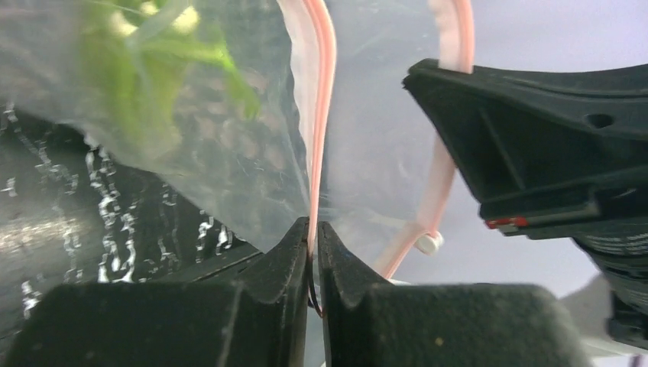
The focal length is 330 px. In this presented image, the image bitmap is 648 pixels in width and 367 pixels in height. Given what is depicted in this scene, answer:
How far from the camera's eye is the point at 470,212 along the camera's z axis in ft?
2.31

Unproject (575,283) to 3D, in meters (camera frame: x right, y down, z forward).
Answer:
(0.488, 0.183, 0.619)

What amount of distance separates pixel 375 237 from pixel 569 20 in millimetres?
576

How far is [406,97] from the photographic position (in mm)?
740

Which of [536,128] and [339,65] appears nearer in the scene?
[536,128]

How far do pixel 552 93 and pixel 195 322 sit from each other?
16.7 cm

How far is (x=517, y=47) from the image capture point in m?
0.62

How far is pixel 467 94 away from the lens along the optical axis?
15.2 centimetres

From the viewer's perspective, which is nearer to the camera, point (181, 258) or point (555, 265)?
point (181, 258)

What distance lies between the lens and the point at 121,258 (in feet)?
1.23

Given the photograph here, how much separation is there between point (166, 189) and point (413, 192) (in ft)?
1.75

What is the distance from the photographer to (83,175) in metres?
0.33

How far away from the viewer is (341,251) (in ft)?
0.33

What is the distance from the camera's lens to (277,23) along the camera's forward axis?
1.916 ft

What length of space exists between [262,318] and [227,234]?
0.50 m

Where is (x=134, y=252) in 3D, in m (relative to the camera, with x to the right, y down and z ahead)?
(-0.217, 0.078, 0.387)

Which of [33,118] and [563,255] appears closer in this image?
[33,118]
